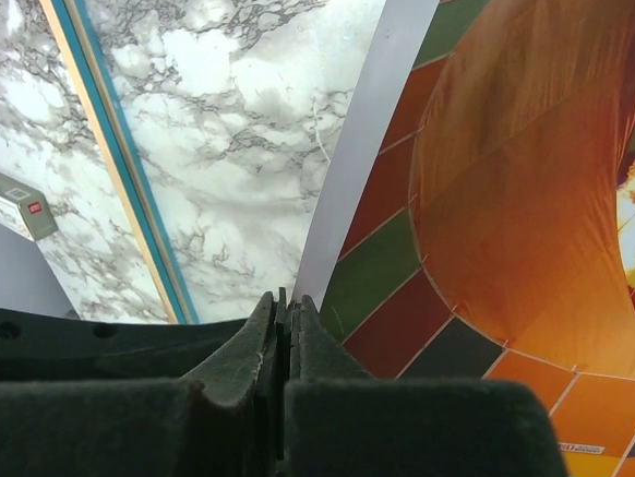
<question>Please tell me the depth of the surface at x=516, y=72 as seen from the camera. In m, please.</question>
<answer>0.132 meters</answer>
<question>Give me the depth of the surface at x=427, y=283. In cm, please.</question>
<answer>17.3 centimeters</answer>
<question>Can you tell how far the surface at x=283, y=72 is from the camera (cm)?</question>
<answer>24.0 centimeters</answer>
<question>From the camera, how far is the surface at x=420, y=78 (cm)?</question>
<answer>13.0 centimeters</answer>
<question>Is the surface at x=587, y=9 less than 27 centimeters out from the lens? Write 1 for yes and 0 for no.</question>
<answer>1</answer>
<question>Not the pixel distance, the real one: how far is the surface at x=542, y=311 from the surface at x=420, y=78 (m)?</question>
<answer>0.111 meters</answer>
